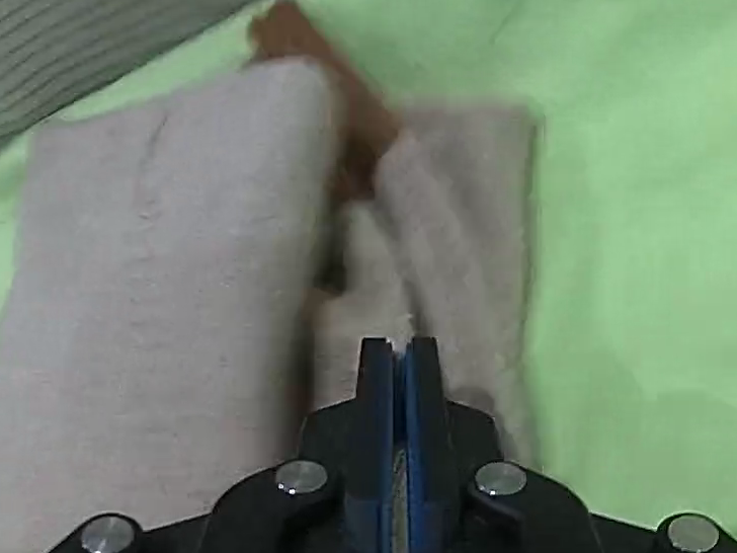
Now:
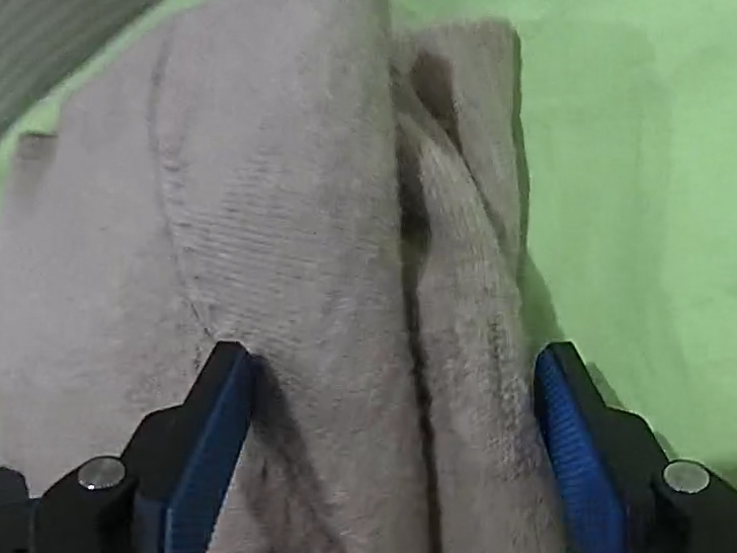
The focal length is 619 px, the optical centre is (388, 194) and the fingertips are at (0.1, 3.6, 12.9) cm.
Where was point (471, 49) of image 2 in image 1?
[492, 127]
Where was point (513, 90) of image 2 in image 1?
[527, 169]
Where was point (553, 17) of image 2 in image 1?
[574, 102]
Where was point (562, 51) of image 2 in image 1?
[577, 135]
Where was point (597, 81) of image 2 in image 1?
[605, 166]
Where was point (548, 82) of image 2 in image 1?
[562, 163]
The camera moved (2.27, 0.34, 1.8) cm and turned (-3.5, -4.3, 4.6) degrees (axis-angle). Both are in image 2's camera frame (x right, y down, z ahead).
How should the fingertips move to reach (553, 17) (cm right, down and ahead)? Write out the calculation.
Same point in image 1: (574, 102)
Lens distortion: small
Corrected for the turn = (574, 102) rotated by (3.5, 4.3, -4.6) degrees = (619, 43)
Disparity in x = 619 − 553 = 66 px
Pixels from centre = 619 − 388 = 231 px
Depth = (focal length × move right − pixels from centre × move ahead) ÷ disparity = (619 × 2.27 − 231 × 1.8) ÷ 66 = (1405.13 − 415.8) ÷ 66 = 989.33 ÷ 66 = 15.0 cm
Right of the camera ≈ 4.3 cm
Down from the camera ≈ -4.6 cm
Offset = (right, down, depth) − fingertips = (4.3, -4.6, 15.0) − (0.1, 3.6, 12.9) = (4.2, -8.2, 2.1) cm
Would closing now pinch that exact spot? no
